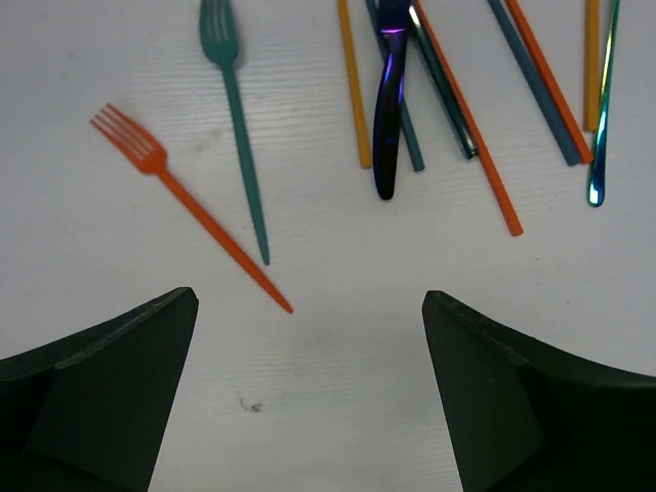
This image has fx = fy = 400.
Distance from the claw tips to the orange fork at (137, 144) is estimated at 0.182 metres.
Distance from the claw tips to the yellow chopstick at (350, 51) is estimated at 0.180 metres.
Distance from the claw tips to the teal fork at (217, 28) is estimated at 0.193 metres.
